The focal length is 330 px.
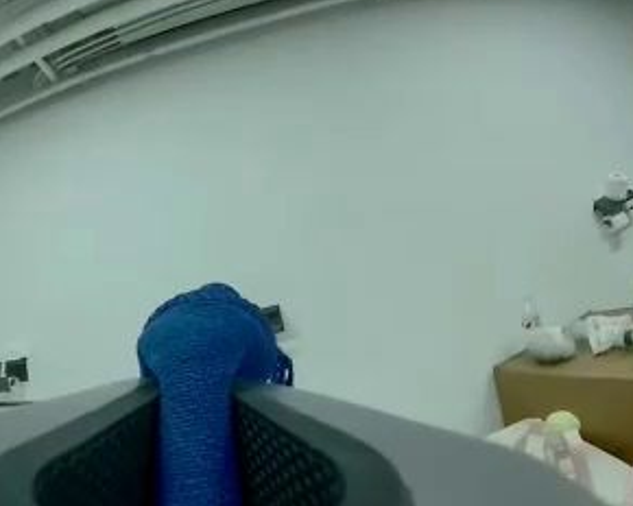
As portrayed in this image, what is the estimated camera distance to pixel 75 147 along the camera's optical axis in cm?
129.7

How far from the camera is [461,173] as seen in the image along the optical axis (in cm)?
147.1

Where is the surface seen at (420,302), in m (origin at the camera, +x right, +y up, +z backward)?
(0.400, -0.188, -1.322)

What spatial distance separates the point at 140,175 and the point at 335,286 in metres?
0.975

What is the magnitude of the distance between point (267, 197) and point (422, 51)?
1.176 metres

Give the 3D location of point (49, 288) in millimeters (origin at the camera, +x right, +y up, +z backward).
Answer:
(-1160, -194, -1138)

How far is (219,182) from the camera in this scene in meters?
1.340

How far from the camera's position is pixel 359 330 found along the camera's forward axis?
127.3cm

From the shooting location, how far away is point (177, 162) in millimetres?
1340

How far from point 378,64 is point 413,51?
0.235 metres

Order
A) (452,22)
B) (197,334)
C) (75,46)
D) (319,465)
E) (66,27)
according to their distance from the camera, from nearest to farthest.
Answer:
1. (319,465)
2. (197,334)
3. (66,27)
4. (75,46)
5. (452,22)

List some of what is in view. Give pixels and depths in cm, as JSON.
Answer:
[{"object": "blue cloth", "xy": [201, 347], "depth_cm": 9.7}]

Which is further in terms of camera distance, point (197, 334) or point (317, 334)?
point (317, 334)

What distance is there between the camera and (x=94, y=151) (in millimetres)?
1305

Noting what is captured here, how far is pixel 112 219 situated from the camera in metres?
1.246

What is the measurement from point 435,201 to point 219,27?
1.343m

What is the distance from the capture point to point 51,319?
1.113 m

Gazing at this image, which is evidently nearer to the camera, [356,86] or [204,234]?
[204,234]
